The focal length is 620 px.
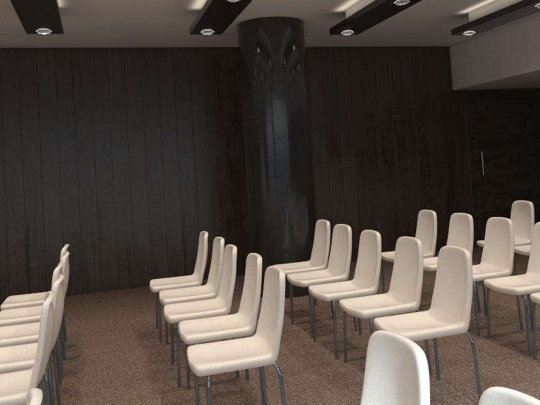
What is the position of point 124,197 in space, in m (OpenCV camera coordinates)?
(-1.89, -0.08, 8.18)

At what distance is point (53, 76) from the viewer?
7858 mm

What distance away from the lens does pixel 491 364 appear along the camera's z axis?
4406 millimetres

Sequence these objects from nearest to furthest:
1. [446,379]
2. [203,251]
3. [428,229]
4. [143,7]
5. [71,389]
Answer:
[446,379] < [71,389] < [203,251] < [143,7] < [428,229]

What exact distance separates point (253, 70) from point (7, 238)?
371cm

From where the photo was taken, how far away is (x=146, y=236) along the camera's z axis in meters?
8.28

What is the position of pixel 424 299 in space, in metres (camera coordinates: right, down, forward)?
(1.59, 0.99, 6.44)

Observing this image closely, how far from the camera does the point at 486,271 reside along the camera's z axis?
534cm

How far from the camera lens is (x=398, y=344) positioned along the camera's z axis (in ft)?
6.87

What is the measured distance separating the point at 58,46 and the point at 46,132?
1.10m

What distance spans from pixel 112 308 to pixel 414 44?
18.4ft

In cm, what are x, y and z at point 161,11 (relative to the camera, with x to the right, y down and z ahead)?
(-113, -199, 632)

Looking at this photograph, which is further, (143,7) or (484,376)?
(143,7)

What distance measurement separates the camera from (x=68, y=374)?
493 centimetres

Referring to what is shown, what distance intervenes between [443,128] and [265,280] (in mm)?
6465

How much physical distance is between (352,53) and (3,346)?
6.49 meters

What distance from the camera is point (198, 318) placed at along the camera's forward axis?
14.8 ft

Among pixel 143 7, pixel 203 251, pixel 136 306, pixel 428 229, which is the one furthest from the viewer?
pixel 136 306

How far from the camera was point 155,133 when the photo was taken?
27.0 ft

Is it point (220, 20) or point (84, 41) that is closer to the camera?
point (220, 20)

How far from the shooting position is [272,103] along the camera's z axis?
6.86 metres

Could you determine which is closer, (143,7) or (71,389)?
(71,389)

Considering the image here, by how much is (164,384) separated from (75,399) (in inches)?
23.2
